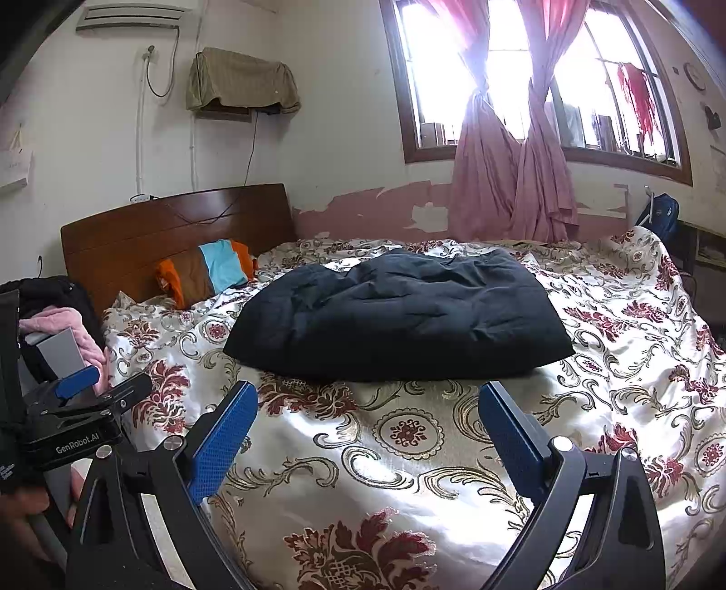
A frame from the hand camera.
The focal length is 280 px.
Between the spot at pixel (300,237) and the spot at pixel (408,154), the more distant from the lens is the spot at pixel (300,237).
Between the spot at pixel (427,373) and the spot at pixel (140,277), the more distant from the lens is the spot at pixel (140,277).
Between the spot at pixel (370,331) and the spot at pixel (277,270), the more distant from the lens is the spot at pixel (277,270).
From where the picture was taken, the spot at pixel (299,81) is about 1.43 m away.
